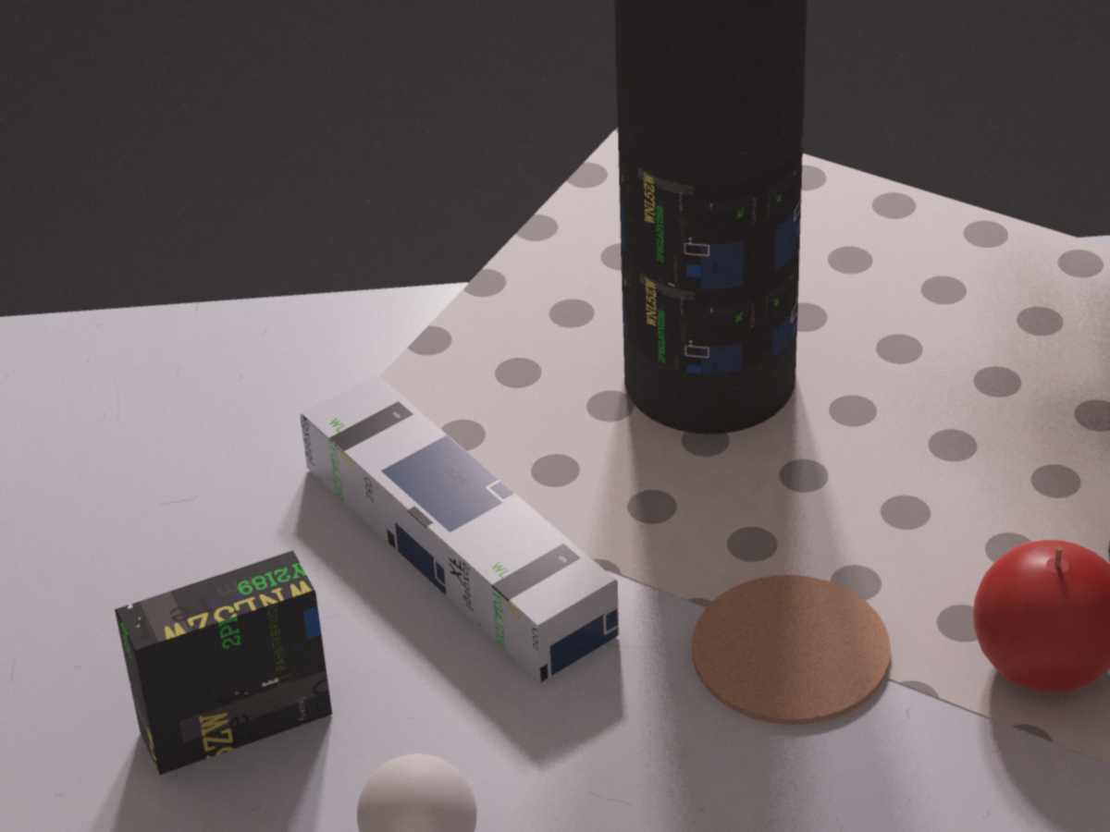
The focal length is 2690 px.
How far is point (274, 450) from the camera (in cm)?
135.4
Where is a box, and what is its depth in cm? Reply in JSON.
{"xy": [462, 527], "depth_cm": 125.2}
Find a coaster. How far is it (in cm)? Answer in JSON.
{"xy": [791, 650], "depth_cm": 123.2}
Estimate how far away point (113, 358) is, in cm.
141.3
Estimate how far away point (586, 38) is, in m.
3.222
